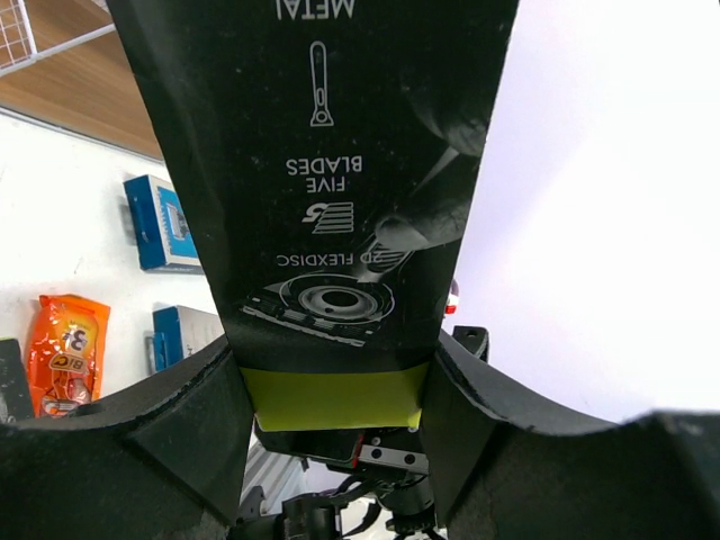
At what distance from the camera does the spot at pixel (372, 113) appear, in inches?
2.7 inches from the camera.
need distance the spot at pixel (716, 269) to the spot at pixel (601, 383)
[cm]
About 27.2 centimeters, straight-line.
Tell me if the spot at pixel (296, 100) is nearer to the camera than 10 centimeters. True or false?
true
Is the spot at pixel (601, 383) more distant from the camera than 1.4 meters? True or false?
false
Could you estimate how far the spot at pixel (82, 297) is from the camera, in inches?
Roughly 15.8 inches from the viewpoint.
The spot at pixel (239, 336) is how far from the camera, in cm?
Roughly 10.4 centimeters.
